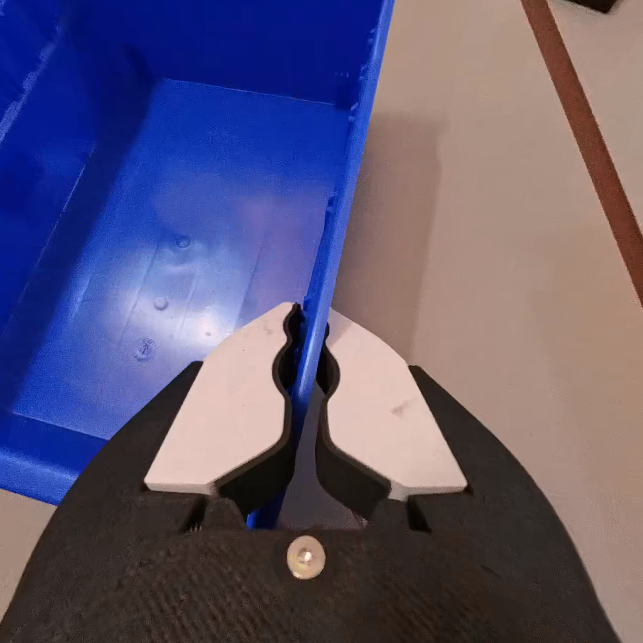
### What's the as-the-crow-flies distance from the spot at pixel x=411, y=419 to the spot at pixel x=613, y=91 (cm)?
31.8 cm

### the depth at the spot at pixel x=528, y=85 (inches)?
10.0 in

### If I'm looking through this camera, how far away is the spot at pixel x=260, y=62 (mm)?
224 mm

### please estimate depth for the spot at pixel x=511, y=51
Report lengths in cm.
26.4 cm

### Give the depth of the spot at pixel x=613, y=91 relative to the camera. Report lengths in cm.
25.2 cm

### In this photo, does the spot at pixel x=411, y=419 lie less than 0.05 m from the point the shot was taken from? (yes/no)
No

